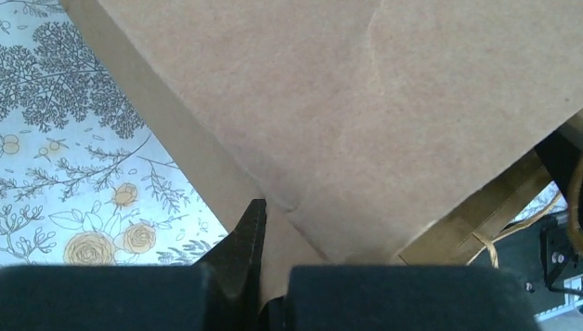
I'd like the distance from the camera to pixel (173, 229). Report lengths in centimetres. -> ~34.9 cm
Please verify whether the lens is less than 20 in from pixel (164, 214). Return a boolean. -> true
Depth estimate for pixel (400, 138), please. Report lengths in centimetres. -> ~11.1 cm
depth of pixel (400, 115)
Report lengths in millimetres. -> ~113 mm
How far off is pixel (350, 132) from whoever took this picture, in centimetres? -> ~11.3 cm
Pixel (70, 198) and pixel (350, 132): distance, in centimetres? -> ~28.5 cm
